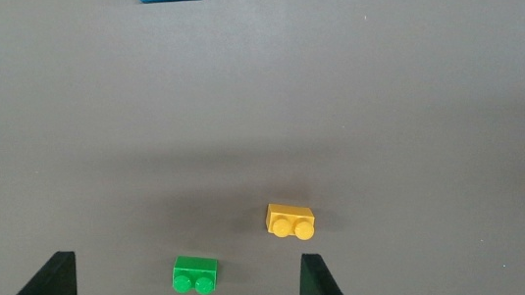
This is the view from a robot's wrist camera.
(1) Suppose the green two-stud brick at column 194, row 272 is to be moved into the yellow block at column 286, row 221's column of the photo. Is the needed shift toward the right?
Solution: yes
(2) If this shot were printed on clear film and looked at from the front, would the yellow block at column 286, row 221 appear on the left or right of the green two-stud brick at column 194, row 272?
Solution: right
